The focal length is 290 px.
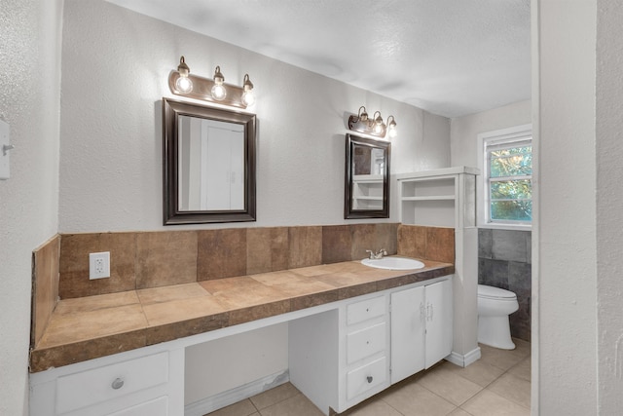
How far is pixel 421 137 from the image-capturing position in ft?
10.4

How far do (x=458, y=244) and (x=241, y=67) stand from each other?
214 cm

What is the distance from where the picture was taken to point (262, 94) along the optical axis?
6.75 feet

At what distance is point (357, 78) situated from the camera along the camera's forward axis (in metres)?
2.44

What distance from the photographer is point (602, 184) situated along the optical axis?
0.55m

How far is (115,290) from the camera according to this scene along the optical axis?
1.57 meters

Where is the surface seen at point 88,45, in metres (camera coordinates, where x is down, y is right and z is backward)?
(-0.84, -1.15, -1.51)

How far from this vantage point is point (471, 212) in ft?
8.14

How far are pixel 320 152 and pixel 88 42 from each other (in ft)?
5.05

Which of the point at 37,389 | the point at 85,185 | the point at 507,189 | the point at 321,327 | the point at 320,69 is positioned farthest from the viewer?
the point at 507,189

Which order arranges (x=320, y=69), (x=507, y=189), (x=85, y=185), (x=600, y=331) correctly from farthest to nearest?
(x=507, y=189), (x=320, y=69), (x=85, y=185), (x=600, y=331)

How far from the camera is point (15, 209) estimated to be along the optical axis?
2.57ft

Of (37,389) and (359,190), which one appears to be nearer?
(37,389)

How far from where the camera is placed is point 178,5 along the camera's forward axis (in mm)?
1579

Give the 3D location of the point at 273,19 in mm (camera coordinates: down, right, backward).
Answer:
(-1089, -223, -1707)

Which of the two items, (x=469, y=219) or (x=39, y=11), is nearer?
(x=39, y=11)

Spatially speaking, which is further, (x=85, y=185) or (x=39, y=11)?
(x=85, y=185)

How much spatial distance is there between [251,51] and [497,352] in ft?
10.6

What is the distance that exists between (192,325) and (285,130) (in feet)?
4.74

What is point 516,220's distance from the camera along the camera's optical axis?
3.02 m

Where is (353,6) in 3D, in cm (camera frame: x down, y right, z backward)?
(-109, 23, -159)

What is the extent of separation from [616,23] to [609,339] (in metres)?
0.56

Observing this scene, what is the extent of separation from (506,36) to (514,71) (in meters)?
0.59
